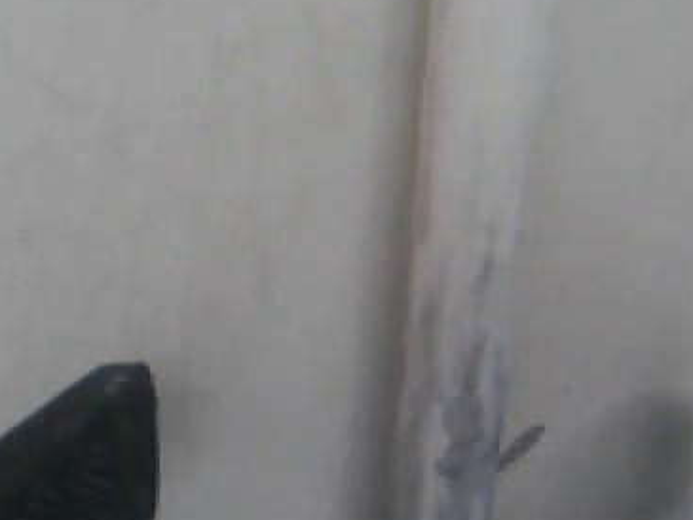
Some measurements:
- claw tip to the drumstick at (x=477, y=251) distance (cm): 2.5
